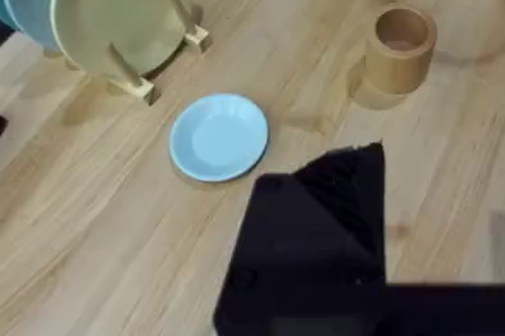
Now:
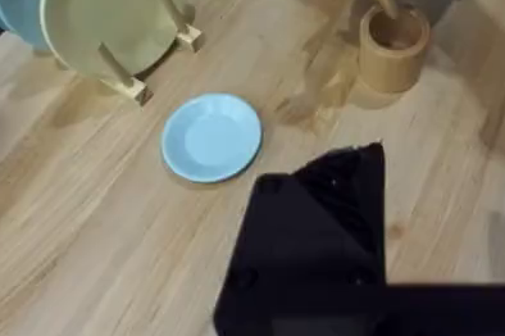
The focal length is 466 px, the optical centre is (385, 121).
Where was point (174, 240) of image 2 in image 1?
[182, 239]
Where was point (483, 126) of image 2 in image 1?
[490, 126]
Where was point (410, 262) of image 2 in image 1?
[416, 262]
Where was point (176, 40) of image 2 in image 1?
[184, 40]
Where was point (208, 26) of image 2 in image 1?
[215, 26]
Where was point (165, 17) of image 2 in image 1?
[174, 17]
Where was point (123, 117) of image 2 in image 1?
[132, 116]
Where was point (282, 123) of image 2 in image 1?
[289, 123]
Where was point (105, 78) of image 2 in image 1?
[114, 78]
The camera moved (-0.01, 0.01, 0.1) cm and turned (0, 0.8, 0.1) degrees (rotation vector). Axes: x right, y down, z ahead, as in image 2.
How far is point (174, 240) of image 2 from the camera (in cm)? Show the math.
Same point in image 1: (182, 239)
Lens distortion: small
Corrected for the turn = (182, 239) rotated by (0, -0.8, -0.1) degrees = (174, 240)
Parallax in x = 174 − 174 = 0 px, too small to triangulate
Depth by eye ≈ 35.3 cm
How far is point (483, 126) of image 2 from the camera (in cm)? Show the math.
Same point in image 1: (490, 126)
Lens distortion: small
Corrected for the turn = (490, 126) rotated by (0, -0.8, -0.1) degrees = (483, 126)
Parallax in x = 483 − 483 = 0 px, too small to triangulate
Depth by eye ≈ 41.4 cm
